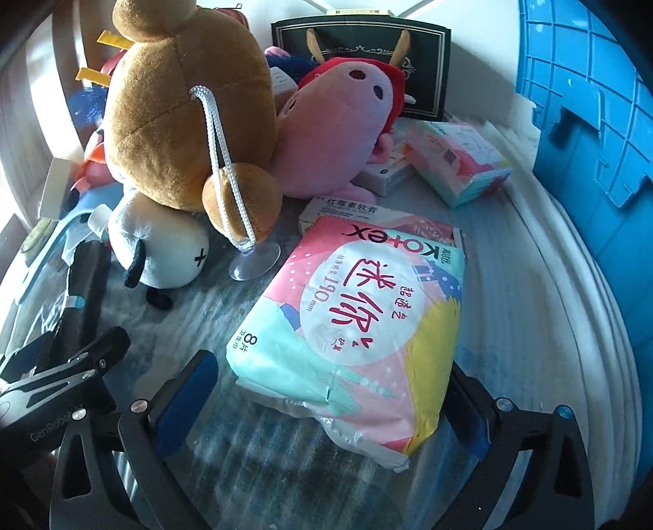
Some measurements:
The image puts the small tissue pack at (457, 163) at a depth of 6.0 in.
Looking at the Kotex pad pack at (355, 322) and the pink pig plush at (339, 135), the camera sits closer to the Kotex pad pack.
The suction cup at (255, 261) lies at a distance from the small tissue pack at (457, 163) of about 6.3 in.
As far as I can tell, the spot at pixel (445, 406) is 3.4 in from the camera.
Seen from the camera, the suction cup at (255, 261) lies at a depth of 6.1 in.
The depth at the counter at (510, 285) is 5.1 in.
